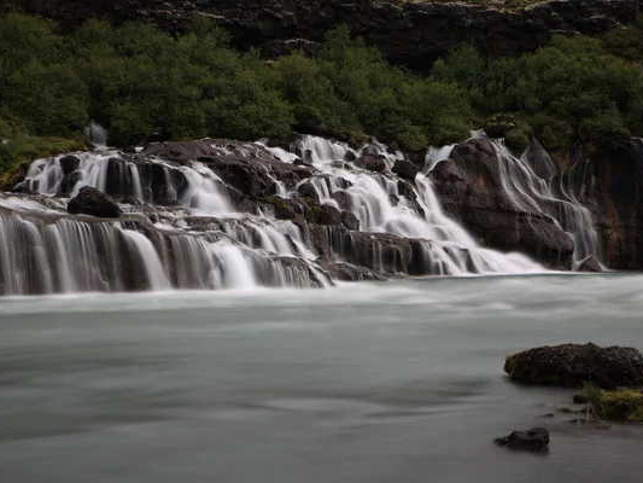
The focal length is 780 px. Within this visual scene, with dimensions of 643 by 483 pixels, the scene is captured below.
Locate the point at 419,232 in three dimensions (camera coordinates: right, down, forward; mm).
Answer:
(3896, -361, 31177)

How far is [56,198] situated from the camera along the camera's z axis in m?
25.0

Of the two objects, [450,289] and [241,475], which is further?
[450,289]

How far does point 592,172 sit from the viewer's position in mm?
39312

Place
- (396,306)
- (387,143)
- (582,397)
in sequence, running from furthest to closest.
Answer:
(387,143) > (396,306) > (582,397)

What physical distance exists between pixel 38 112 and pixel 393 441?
115 ft

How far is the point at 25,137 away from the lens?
105 ft

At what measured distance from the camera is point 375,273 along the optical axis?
77.8 ft

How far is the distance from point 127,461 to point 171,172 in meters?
23.3

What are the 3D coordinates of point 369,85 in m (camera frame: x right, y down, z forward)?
(3.05, -9.87, 49.42)

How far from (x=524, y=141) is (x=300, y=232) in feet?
58.7

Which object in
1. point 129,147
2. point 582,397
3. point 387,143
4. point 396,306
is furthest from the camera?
point 387,143

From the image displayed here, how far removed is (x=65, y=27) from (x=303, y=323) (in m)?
47.6

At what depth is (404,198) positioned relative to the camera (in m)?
32.5

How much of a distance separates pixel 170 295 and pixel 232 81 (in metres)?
25.3

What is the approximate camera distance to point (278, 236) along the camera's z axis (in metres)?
24.7

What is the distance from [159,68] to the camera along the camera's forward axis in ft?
141

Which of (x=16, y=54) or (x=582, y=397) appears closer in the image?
(x=582, y=397)

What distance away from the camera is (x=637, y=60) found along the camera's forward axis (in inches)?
2089

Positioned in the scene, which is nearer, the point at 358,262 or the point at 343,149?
the point at 358,262

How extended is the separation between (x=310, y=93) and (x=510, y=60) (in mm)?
15661

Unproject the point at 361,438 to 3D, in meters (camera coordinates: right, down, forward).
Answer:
(0.31, 1.56, 6.19)

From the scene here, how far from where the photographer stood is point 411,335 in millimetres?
12342
